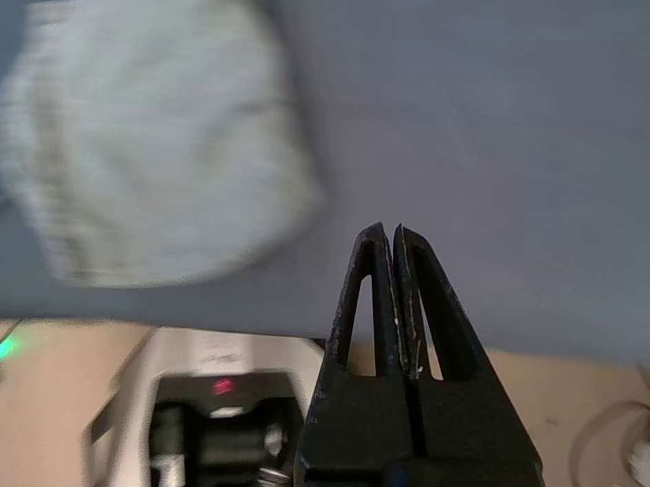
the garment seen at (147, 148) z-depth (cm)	45.4
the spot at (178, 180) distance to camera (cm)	45.3
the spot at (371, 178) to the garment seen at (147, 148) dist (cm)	23.0
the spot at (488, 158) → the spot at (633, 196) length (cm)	15.5
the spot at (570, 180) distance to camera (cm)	45.2
